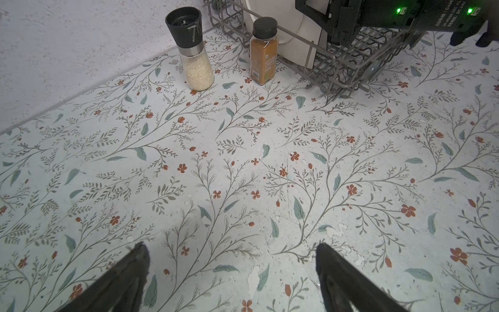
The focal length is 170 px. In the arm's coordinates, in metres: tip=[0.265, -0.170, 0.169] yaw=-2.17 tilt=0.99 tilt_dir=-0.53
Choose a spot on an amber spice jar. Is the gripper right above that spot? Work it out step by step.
Amber spice jar: pixel (264, 42)
Going straight down, the gripper lands at: (245, 259)
Gap right in the picture: about 0.050 m
Gap up in the picture: about 0.317 m
Picture right, in the arm's axes = (cos(yaw), sin(yaw)) = (cos(-2.17), sin(-2.17)) = (-0.564, -0.826)
Picture up, in the arm's axes = (-sin(yaw), cos(yaw)) = (0.826, -0.564)
Move = gap right * picture right + gap up * picture up = 0.050 * (-0.564, -0.826) + 0.317 * (0.826, -0.564) = (0.234, -0.220) m
Goal = tip + move = (0.265, -0.170) + (0.234, -0.220) = (0.499, -0.390) m
Length of the move = sqrt(0.234^2 + (-0.220)^2) = 0.321 m
Lined up (within 0.02 m)? 0.321 >= 0.02, so no
